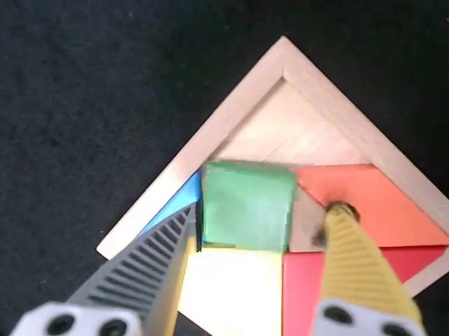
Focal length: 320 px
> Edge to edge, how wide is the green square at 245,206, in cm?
3.5 cm
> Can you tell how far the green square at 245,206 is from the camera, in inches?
5.0 in
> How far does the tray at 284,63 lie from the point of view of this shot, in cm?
11.0 cm
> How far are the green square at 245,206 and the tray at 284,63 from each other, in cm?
5.6 cm
